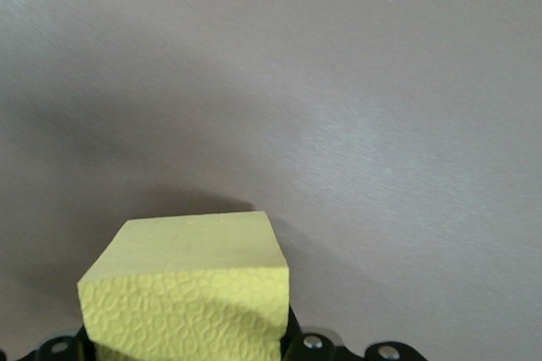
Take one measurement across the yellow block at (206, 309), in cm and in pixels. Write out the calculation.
True size: about 5.9 cm
Endpoints: (81, 309), (287, 309)
Size in the image = 287 - 81 = 206 px
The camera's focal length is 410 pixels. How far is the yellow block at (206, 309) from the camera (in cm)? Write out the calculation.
Depth = focal length * true size / size in the image = 410 * 5.9 / 206 = 11.7 cm
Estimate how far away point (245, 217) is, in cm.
17.0
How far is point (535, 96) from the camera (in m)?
0.181
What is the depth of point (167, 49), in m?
0.183
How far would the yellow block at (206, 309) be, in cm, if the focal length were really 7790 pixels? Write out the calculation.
Depth = focal length * true size / size in the image = 7790 * 5.9 / 206 = 223.1 cm
